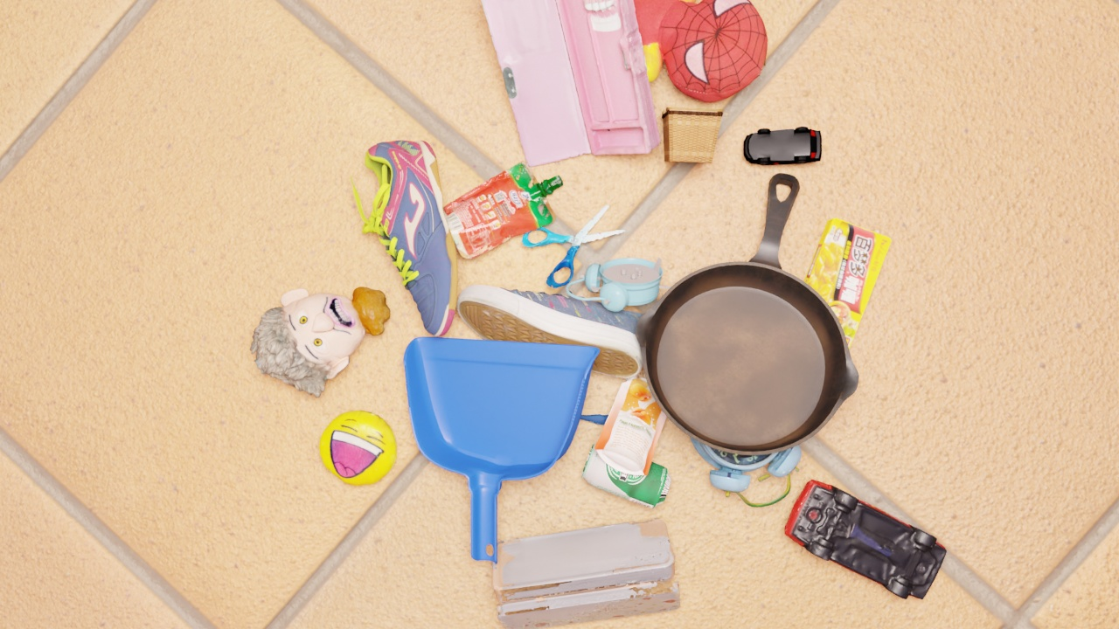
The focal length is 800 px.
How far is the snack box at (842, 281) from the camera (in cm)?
97.0
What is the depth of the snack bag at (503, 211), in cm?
98.8
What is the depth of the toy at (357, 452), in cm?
98.3
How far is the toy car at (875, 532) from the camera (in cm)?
94.5
